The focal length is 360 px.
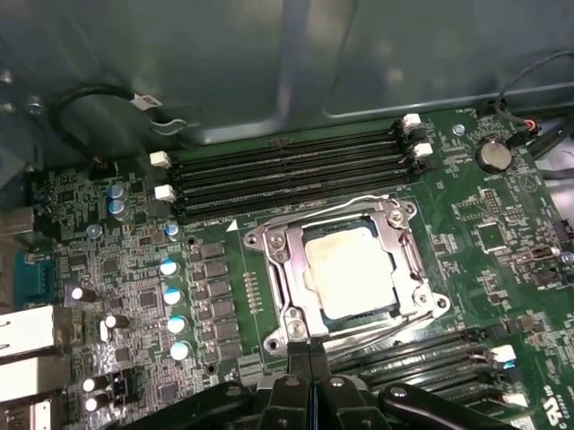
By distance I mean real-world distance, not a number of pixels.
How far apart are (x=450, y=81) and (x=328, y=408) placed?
7.67 inches

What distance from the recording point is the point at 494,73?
211 millimetres

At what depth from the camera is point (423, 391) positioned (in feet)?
0.35

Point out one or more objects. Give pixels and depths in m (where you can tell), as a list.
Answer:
- cpu (350, 269): 0.187 m
- thin lever wire (337, 206)
- cover (285, 260): 0.191 m

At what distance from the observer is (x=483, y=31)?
0.572 feet

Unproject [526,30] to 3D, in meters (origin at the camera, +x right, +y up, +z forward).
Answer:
(0.124, 0.097, 0.180)

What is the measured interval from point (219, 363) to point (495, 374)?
13.5cm

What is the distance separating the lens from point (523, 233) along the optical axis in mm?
213

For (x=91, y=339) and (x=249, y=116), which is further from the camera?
(x=249, y=116)

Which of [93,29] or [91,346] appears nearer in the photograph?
[93,29]

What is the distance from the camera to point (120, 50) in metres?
0.14

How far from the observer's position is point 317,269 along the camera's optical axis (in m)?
0.19

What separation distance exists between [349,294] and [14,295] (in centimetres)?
16.0

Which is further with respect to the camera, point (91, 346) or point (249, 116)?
point (249, 116)

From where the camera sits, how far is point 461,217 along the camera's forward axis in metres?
0.21

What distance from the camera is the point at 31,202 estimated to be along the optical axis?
0.617ft

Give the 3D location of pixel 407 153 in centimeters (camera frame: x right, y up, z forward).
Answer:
(7.2, 3.8, 20.9)

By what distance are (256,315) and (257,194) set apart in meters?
0.07
